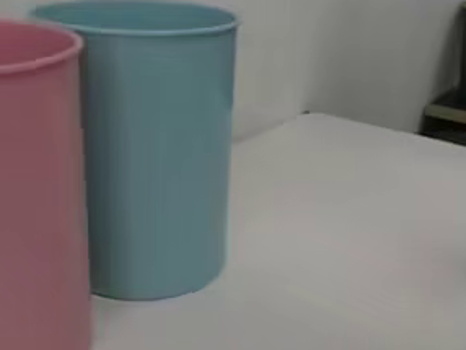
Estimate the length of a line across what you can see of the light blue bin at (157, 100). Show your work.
Real size ≈ 26.6 cm
Opposite edges: (135, 0), (135, 298)
Size in the image = 298 - 0 = 298 px
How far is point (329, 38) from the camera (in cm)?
105.2
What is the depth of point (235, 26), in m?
0.484
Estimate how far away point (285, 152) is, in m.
0.884
